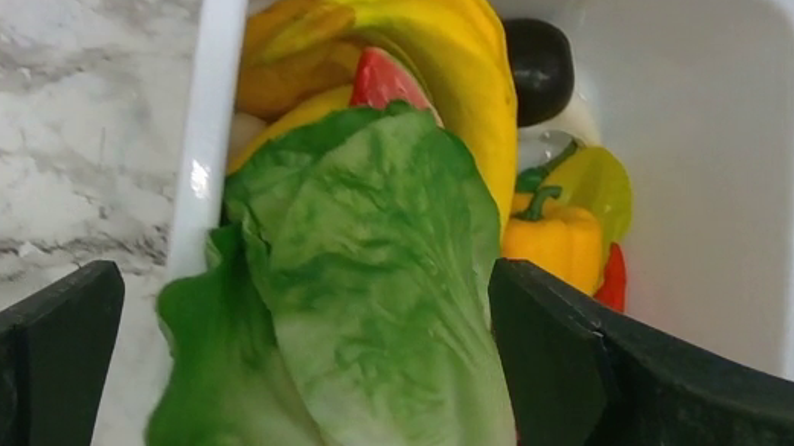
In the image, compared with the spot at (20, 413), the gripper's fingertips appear higher.
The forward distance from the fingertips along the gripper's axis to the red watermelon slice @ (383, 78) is 0.146 meters.
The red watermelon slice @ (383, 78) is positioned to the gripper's right.
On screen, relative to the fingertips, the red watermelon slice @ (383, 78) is higher.
